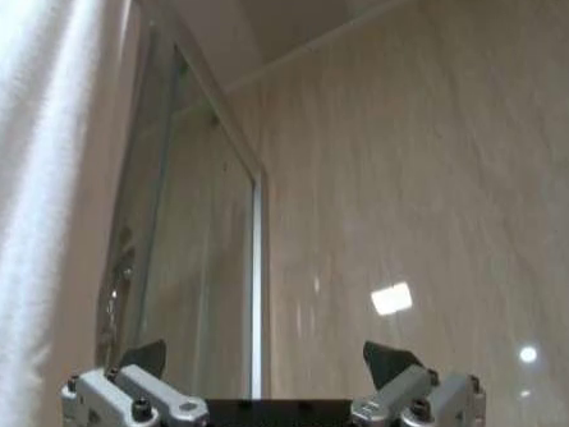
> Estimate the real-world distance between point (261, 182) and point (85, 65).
25.6 in.
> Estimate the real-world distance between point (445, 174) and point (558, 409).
15.9 in.
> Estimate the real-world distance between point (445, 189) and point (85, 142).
30.1 in.
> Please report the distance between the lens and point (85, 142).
17.6 in.
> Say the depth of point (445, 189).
37.4 in.
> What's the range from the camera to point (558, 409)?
27.9 in.
